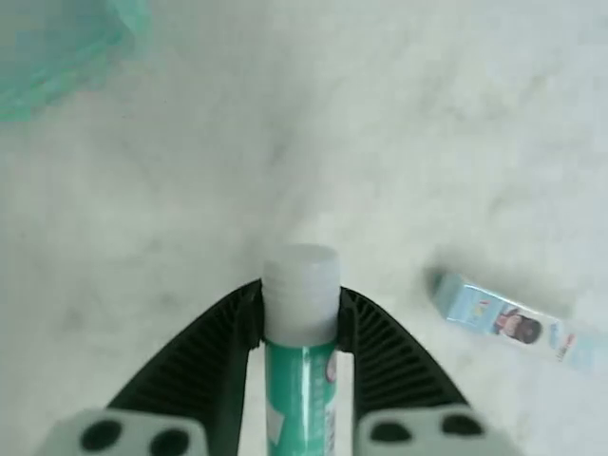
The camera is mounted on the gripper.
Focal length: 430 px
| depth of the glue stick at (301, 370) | 12 centimetres |
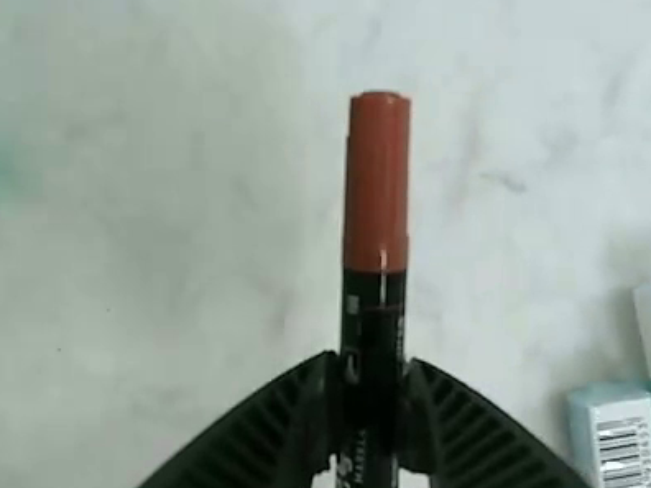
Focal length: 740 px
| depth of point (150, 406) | 18 centimetres |
